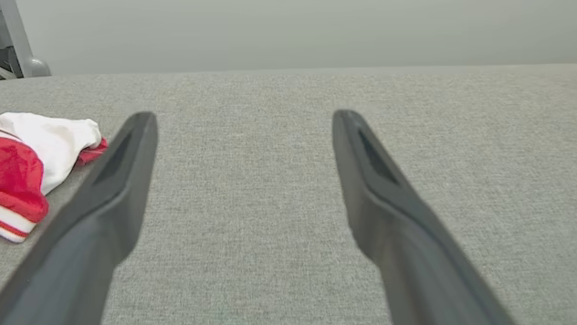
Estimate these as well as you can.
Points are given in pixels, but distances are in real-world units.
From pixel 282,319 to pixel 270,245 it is 47 millimeters.
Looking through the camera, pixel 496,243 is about 296 millimeters away.
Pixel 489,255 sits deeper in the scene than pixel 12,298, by 229 millimeters.
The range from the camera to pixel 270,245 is 285 millimeters.
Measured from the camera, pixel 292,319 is 253 millimeters away.
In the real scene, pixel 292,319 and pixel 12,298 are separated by 207 millimeters, point to point.
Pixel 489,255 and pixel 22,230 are 287 millimeters apart.
